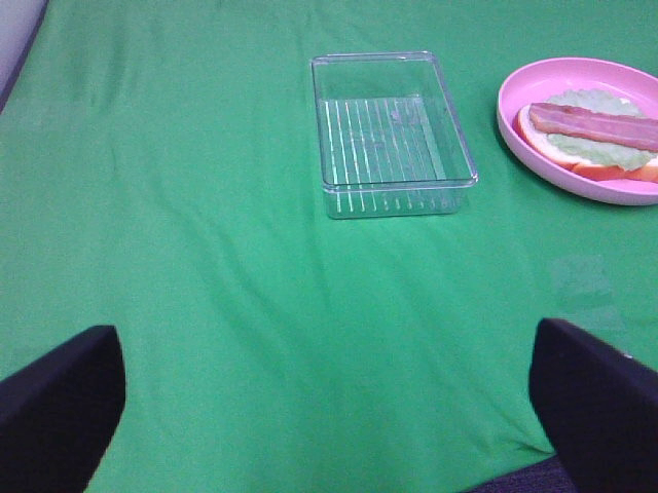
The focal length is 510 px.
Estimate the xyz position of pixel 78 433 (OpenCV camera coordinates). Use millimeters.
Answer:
(-49, 41, 100)

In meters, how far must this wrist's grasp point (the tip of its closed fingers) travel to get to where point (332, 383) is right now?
0.26

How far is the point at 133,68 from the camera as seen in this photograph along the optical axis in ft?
1.94

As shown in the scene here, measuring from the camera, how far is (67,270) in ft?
1.37

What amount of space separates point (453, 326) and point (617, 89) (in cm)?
37.8

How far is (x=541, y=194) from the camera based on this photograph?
19.07 inches

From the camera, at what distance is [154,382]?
361 mm

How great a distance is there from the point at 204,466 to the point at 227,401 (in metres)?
0.04

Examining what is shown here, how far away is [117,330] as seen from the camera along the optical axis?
1.263 feet

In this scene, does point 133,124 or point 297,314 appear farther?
point 133,124

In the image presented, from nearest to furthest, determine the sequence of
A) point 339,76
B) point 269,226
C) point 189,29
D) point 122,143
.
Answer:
1. point 269,226
2. point 122,143
3. point 339,76
4. point 189,29

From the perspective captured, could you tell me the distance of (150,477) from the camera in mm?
323

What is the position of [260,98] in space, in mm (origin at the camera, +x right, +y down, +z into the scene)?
(-74, -140, 564)

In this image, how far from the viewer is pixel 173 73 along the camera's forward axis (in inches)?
23.14

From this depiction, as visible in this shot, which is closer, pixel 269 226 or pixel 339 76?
pixel 269 226

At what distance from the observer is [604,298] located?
41.3 cm

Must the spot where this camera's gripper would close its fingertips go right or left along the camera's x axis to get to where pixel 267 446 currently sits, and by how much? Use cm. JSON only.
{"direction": "left", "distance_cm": 3.9}

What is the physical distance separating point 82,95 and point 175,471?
415mm

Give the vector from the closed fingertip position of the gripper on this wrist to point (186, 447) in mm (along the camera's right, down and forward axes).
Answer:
(-92, 114, 213)

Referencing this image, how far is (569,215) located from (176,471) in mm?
386

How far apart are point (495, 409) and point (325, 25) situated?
19.96 inches

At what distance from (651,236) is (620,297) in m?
0.08

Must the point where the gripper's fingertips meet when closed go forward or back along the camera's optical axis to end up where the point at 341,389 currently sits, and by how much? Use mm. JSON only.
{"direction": "forward", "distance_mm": 239}

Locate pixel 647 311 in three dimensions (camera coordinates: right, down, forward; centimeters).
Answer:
(25.4, 7.0, 40.7)

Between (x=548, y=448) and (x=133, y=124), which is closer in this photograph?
(x=548, y=448)

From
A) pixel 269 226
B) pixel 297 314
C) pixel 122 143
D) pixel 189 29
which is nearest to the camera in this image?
pixel 297 314

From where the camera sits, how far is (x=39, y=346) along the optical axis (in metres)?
0.38
